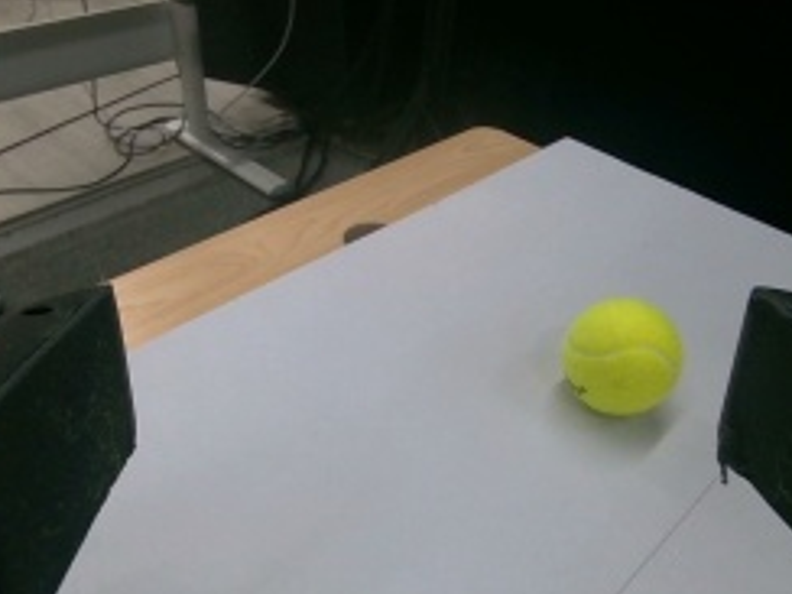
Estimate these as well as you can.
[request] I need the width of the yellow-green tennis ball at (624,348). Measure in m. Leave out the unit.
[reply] 0.062
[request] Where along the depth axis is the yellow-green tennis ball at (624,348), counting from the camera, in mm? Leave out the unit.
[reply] 377
